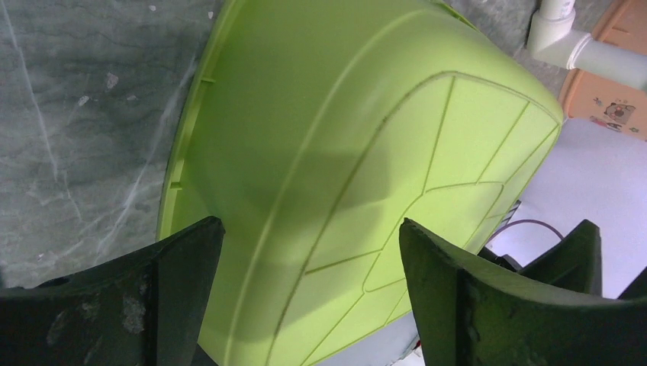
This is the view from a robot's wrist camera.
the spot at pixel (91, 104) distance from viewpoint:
131 mm
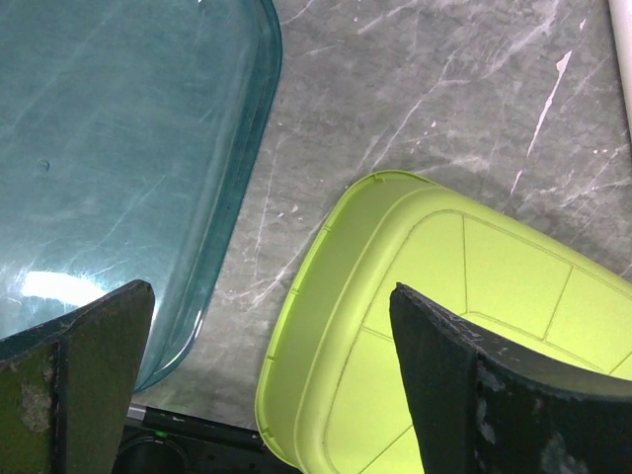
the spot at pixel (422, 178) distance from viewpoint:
383 mm
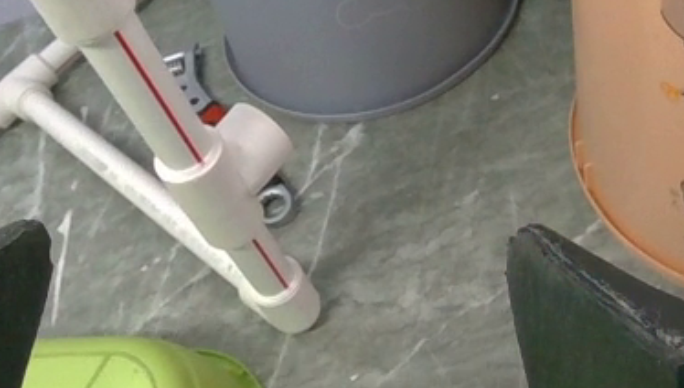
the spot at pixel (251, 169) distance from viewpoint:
376 mm
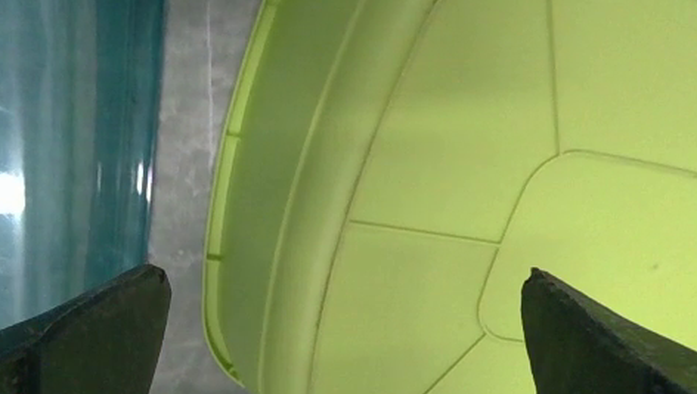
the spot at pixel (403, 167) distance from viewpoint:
219 mm
